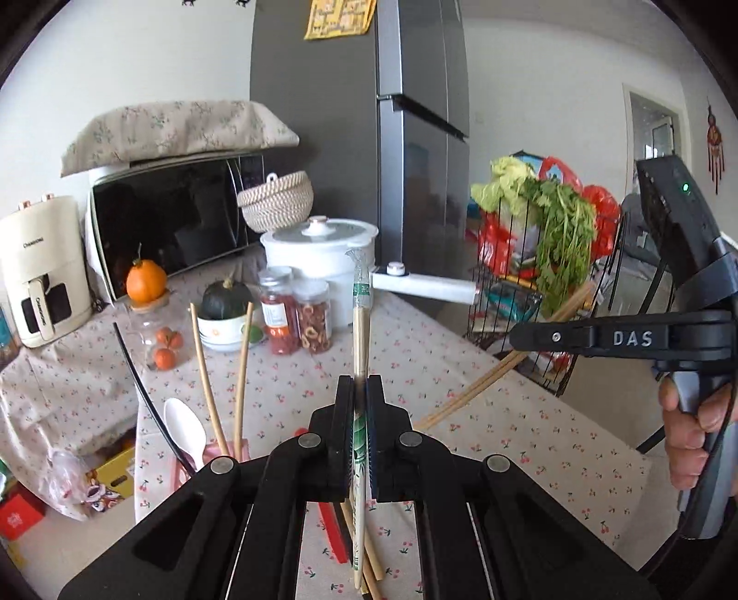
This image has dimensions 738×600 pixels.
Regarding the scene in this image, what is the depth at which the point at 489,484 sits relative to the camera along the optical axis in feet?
0.192

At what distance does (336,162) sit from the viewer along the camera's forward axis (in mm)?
740

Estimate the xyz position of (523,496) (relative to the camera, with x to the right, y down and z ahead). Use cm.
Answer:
(4.2, 4.7, 5.2)

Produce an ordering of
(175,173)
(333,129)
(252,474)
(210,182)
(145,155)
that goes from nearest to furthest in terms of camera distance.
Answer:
(252,474), (145,155), (175,173), (210,182), (333,129)

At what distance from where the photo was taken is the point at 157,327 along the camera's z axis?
41.6cm

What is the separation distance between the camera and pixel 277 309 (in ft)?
1.476

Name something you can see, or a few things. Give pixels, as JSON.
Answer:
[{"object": "wrapped chopsticks", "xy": [360, 323]}]

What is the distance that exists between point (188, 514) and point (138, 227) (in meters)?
0.606

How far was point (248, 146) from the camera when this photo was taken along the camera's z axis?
570 mm

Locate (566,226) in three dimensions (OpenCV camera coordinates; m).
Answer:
(0.308, -0.127, 0.328)

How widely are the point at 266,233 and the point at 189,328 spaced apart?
258mm

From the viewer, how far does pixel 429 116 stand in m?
0.737

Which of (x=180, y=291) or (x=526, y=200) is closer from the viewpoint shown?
(x=526, y=200)

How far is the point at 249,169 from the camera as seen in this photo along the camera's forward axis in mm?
620

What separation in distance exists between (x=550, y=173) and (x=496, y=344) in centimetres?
40.4

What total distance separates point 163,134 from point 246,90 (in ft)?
2.088

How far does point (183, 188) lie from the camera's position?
0.494m

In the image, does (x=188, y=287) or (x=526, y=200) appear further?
(x=188, y=287)
